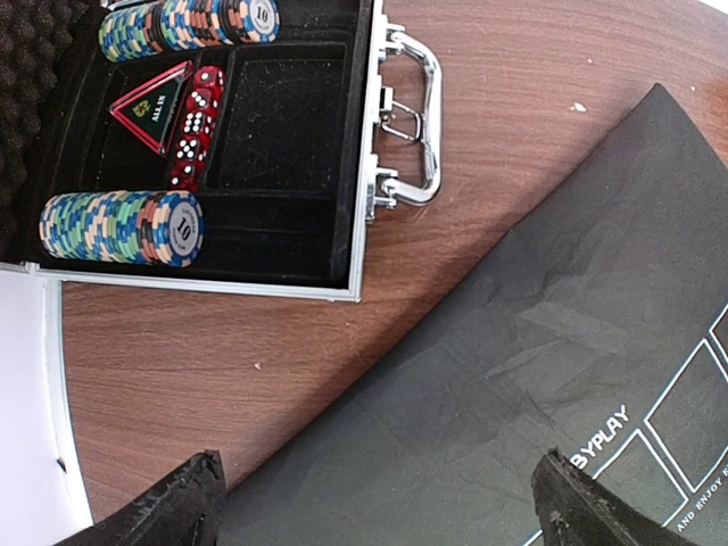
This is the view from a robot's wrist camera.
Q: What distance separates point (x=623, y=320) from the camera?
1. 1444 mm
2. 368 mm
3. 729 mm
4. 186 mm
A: 4. 186 mm
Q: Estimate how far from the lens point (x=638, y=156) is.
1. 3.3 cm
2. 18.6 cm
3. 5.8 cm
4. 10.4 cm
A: 2. 18.6 cm
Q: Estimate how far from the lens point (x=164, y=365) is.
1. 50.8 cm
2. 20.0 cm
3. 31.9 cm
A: 2. 20.0 cm
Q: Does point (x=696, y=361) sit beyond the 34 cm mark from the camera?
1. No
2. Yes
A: 1. No
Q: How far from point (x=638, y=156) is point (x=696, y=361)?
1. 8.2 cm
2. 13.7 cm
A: 2. 13.7 cm
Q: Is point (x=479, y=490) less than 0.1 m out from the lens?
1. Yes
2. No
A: 2. No
